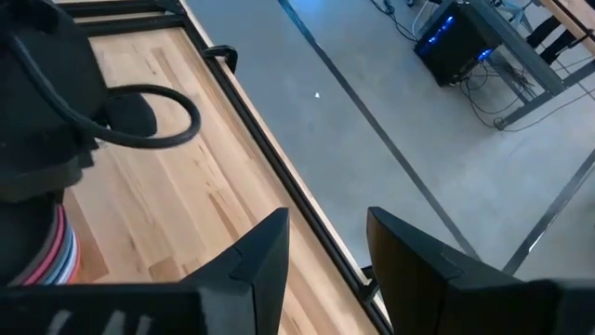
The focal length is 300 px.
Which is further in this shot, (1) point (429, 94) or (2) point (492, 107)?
(2) point (492, 107)

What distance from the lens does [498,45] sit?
2.33 meters

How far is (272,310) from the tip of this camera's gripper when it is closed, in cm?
4.1

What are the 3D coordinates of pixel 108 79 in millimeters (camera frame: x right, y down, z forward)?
(-381, -172, 584)

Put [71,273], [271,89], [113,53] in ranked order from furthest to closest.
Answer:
[271,89]
[113,53]
[71,273]

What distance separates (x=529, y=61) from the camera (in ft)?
7.39

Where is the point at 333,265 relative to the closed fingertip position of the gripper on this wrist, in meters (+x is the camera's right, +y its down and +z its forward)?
(0.046, 0.167, 0.466)

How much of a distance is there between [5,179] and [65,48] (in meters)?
0.09

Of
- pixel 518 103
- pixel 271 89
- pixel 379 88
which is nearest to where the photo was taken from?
pixel 271 89

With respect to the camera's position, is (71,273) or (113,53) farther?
(113,53)

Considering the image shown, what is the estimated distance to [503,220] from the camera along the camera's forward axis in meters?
2.08

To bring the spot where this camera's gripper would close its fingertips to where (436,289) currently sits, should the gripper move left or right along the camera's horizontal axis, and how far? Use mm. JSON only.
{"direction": "right", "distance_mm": 16}

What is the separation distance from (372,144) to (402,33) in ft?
4.76

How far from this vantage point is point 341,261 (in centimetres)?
57.1

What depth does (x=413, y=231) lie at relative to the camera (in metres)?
0.08

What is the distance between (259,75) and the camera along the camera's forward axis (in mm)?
1919

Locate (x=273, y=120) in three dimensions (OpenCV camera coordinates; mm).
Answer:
(-176, -280, 1787)

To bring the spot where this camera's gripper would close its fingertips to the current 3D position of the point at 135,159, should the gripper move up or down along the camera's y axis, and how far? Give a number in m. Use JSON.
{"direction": "up", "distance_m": 0.034}

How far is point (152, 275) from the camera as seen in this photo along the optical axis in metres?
0.46

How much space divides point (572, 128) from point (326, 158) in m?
2.96

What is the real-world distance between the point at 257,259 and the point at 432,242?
4.4cm

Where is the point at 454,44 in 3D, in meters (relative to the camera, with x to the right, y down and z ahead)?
(1.232, -1.015, 2.464)

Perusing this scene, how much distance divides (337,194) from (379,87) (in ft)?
3.40

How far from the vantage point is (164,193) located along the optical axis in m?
0.52

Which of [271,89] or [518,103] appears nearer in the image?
[271,89]

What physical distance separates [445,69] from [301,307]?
2613 millimetres

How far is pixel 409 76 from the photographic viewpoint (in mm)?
2494
